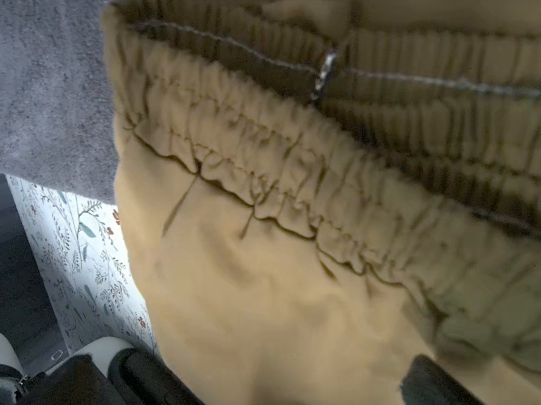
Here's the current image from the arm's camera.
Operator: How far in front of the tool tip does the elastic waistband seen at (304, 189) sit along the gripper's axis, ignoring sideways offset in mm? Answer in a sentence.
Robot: In the pointing direction, the distance still to close between the jaws and the elastic waistband seen at (304, 189) is 28 millimeters.
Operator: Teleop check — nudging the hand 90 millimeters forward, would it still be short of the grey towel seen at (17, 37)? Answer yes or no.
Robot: Yes.
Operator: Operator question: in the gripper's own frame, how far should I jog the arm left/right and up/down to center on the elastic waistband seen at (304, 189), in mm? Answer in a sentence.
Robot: The sideways and vertical offset from the gripper's axis to the elastic waistband seen at (304, 189) is 18 millimeters to the right and 43 millimeters up.
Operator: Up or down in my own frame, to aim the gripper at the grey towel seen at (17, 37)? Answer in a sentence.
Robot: To aim directly at the grey towel seen at (17, 37), the end effector must shift, in its own frame, up.
